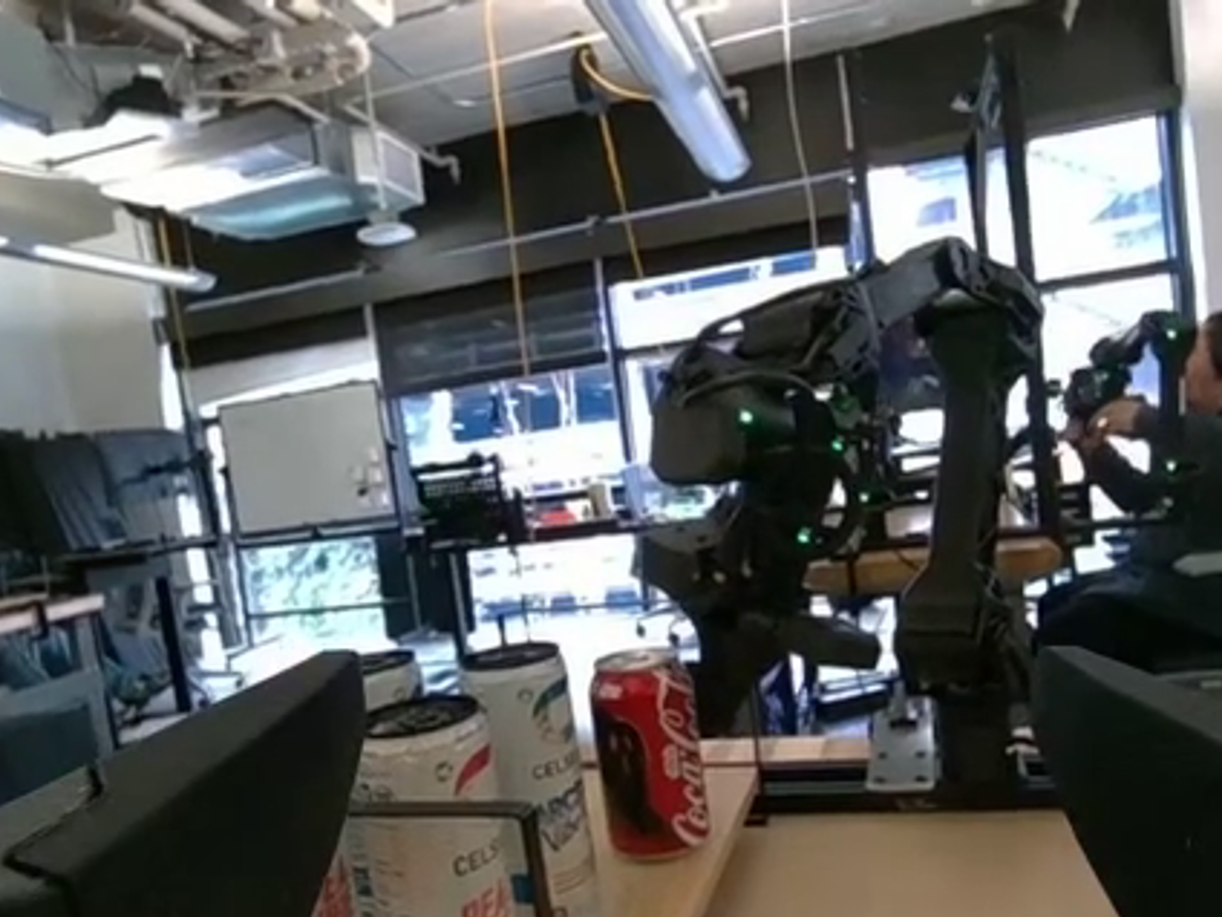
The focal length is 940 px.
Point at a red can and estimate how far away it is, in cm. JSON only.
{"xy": [644, 705], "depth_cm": 54.6}
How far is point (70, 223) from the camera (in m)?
4.547
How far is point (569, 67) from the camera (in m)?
4.570
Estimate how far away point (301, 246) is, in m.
5.370
